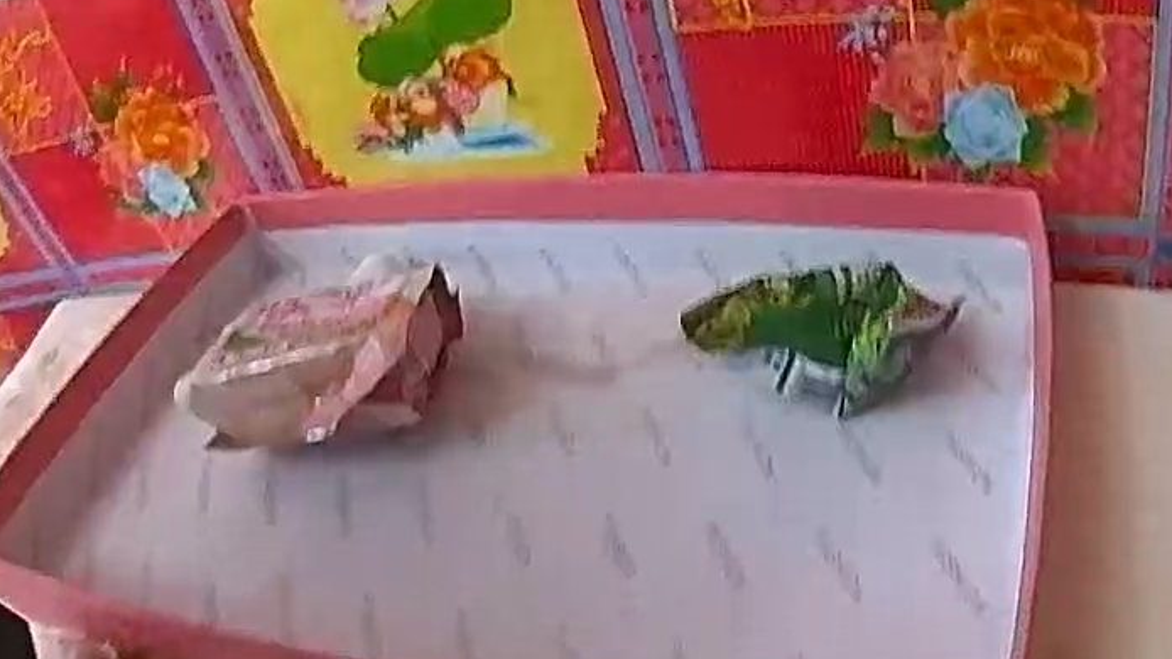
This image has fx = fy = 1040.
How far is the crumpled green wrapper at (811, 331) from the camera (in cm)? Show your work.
Real size ~ 3.6 cm
Opposite edges: (781, 390), (846, 264)
Apparent size = sqrt((846 - 781)**2 + (390 - 264)**2) = 142 px
Depth = focal length * real size / apparent size = 1040 * 3.6 / 142 = 26.4 cm
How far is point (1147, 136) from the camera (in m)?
0.255
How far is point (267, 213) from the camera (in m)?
0.339
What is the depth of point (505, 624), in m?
0.235
